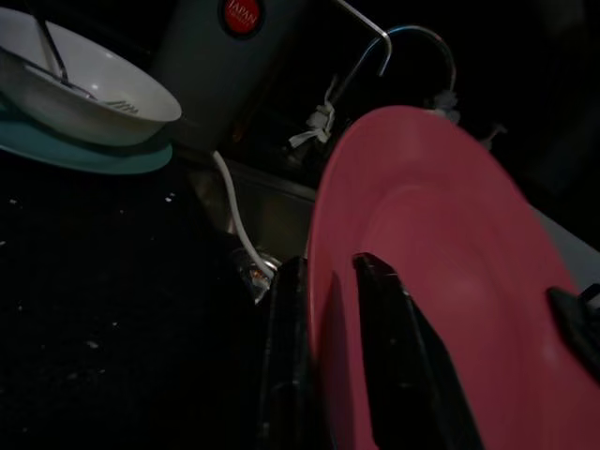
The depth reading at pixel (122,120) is 29 cm.
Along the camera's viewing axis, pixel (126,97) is 37 cm out.
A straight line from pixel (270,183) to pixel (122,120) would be 33 cm long.
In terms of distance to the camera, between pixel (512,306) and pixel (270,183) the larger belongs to pixel (270,183).
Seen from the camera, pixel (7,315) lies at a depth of 17 cm.
